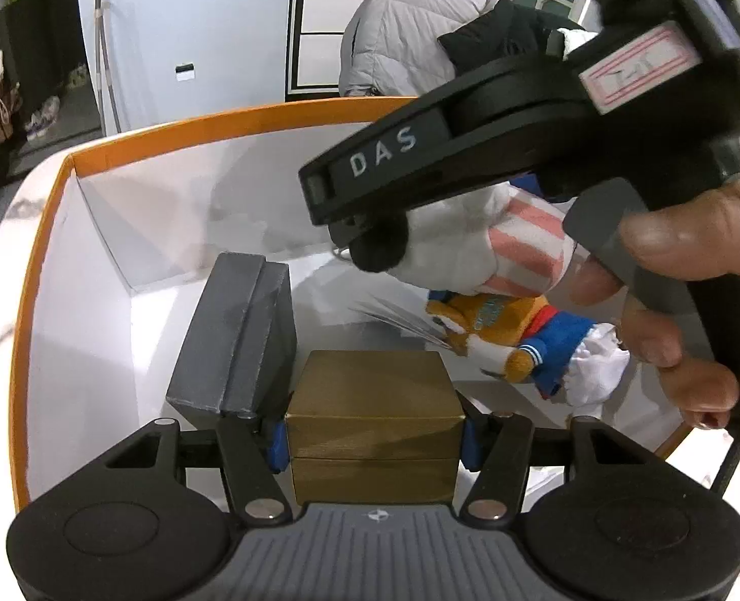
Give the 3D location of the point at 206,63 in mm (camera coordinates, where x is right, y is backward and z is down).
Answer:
(-657, -1200, -953)

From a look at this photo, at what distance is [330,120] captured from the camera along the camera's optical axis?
0.590 ft

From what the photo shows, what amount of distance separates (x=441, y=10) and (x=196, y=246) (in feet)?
2.239

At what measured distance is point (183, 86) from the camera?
49.14 inches

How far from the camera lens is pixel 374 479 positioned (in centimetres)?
11.1

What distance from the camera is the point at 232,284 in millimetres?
139

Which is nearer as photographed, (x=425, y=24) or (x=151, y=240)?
(x=151, y=240)

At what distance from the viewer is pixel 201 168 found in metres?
0.171

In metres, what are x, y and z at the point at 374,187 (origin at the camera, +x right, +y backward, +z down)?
(0.001, -0.087, -0.027)

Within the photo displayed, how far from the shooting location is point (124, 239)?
18.0 cm

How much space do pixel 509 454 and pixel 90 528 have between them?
0.290 ft

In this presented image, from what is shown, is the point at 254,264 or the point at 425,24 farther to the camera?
the point at 425,24

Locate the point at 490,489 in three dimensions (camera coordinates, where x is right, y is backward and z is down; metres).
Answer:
(0.024, -0.066, 0.037)

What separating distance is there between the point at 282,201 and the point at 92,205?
0.109 m

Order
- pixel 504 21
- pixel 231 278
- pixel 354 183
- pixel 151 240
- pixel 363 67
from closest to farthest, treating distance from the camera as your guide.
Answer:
pixel 354 183, pixel 231 278, pixel 151 240, pixel 504 21, pixel 363 67

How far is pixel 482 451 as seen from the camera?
0.313 ft

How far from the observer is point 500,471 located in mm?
71

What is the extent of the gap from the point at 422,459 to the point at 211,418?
0.066 m

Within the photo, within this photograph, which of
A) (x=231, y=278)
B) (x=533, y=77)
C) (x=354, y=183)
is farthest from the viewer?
(x=231, y=278)

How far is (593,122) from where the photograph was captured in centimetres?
6.8

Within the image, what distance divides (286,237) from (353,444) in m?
0.159

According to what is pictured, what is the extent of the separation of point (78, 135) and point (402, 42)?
1796 millimetres

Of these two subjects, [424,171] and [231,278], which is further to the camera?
[231,278]
